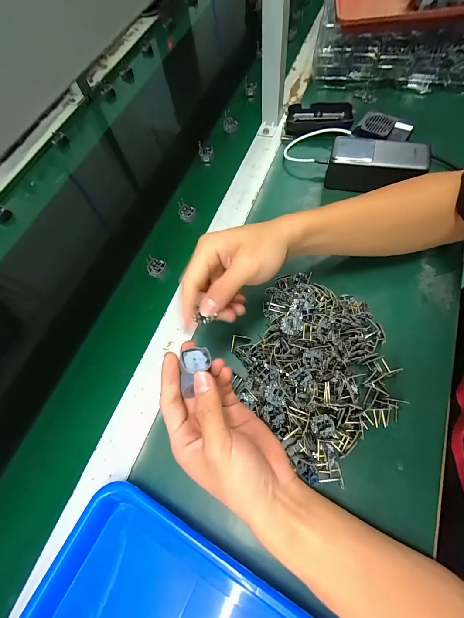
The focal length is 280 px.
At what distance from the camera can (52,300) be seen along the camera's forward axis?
0.890 metres

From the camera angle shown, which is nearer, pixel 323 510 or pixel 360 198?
pixel 323 510

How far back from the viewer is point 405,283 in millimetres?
365

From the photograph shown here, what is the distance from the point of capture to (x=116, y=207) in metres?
0.885

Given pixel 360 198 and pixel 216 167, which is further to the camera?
pixel 216 167

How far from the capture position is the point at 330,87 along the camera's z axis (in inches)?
20.77

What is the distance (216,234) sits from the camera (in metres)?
0.253

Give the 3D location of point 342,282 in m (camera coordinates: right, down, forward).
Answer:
(0.151, -0.036, 0.380)

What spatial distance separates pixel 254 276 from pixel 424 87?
0.545m

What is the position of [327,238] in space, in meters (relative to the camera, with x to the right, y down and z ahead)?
(0.099, -0.073, 0.289)

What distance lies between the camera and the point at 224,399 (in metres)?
0.258

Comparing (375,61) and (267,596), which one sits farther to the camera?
(375,61)

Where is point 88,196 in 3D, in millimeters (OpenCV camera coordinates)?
(-431, -339, 840)

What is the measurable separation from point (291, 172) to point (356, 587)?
0.492 meters

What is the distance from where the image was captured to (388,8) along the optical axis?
0.515 metres

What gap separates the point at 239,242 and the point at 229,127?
395mm

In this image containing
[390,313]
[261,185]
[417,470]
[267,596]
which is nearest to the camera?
[267,596]

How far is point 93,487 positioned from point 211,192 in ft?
1.518

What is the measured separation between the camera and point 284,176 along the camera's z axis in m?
0.459

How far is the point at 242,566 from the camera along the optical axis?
24.3cm

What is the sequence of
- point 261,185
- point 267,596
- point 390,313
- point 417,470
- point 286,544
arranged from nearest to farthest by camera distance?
point 286,544
point 267,596
point 417,470
point 390,313
point 261,185

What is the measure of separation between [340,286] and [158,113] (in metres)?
0.877

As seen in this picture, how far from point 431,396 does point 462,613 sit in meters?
0.164
